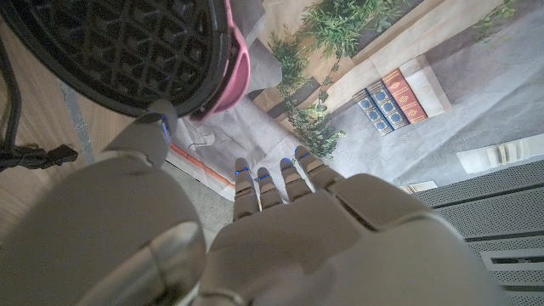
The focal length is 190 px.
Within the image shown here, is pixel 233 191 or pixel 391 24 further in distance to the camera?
pixel 233 191

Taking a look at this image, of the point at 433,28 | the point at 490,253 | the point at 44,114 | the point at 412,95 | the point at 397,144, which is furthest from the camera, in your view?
the point at 490,253

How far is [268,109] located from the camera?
0.554 metres

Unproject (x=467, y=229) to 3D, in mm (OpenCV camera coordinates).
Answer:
(1064, 356, 1017)

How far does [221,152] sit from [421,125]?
2.015ft

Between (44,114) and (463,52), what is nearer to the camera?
(44,114)

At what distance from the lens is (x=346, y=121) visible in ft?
1.597

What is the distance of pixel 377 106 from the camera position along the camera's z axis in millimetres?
437

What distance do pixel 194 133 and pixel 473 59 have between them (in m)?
0.730

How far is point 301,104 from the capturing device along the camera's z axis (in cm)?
47.0

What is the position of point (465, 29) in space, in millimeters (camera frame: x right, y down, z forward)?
(315, -188, 303)

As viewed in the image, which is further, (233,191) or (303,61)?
(233,191)

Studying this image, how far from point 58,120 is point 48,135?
2.4 cm

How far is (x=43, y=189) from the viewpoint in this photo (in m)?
0.332

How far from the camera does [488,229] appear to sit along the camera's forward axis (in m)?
0.952

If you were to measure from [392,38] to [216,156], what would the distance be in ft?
2.090

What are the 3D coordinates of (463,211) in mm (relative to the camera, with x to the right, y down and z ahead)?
(1070, 270, 1039)

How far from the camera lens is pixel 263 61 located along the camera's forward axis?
427mm

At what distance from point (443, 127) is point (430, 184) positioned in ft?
0.714

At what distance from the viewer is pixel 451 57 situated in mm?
333

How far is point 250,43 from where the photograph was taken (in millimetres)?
409

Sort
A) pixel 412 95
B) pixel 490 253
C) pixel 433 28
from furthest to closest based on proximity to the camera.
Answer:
pixel 490 253 → pixel 412 95 → pixel 433 28

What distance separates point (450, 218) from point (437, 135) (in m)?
0.958
